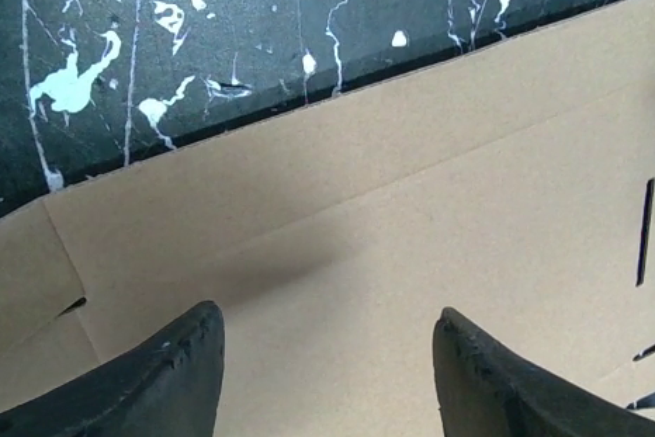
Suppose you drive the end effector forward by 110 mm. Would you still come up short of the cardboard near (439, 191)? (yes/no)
no
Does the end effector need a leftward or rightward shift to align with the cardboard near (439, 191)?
right
